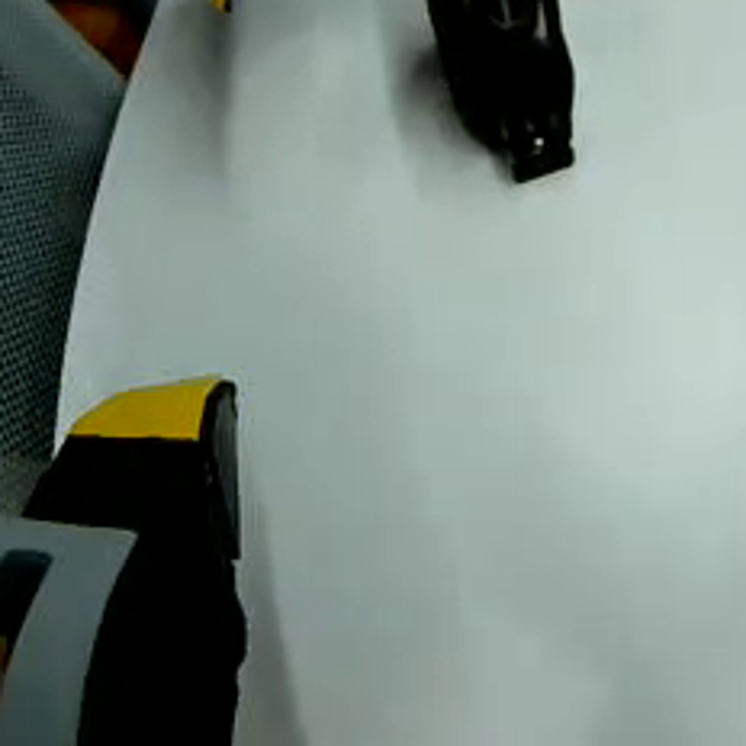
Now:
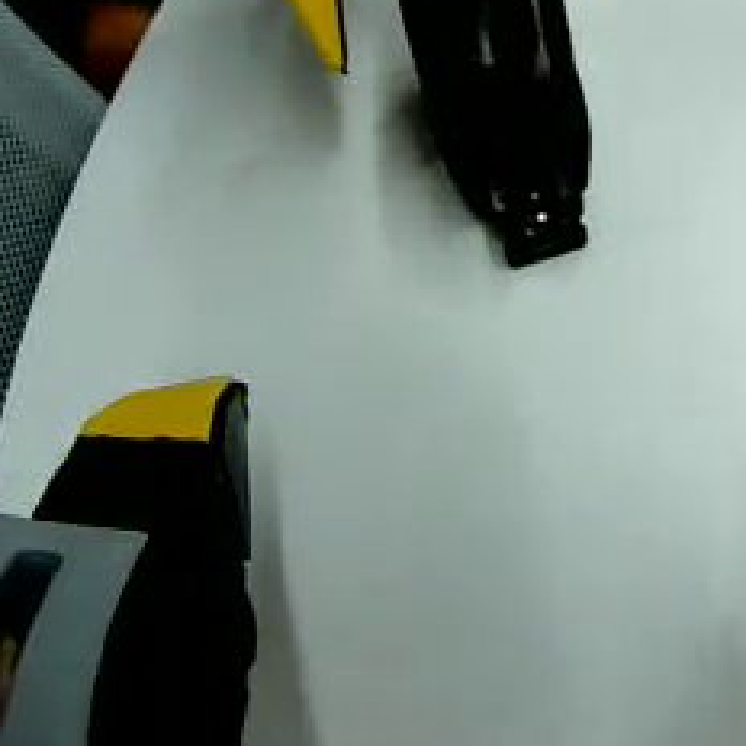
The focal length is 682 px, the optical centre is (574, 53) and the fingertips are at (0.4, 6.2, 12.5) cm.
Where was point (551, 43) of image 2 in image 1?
[547, 15]
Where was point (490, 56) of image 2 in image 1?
[509, 21]
